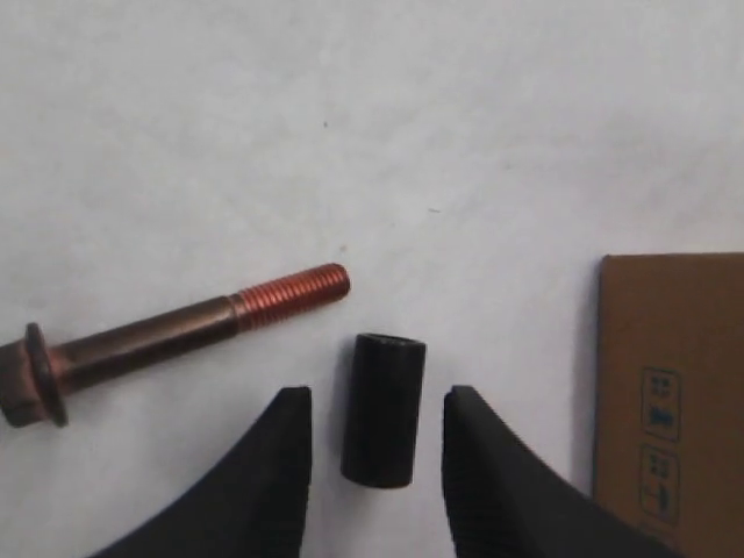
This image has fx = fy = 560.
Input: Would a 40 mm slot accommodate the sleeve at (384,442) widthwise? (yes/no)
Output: Yes.
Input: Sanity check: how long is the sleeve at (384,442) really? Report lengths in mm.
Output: 35
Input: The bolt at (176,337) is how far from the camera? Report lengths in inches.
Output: 4.7
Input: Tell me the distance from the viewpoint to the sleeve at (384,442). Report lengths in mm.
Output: 133
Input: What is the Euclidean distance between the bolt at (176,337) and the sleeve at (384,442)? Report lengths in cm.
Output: 5.3
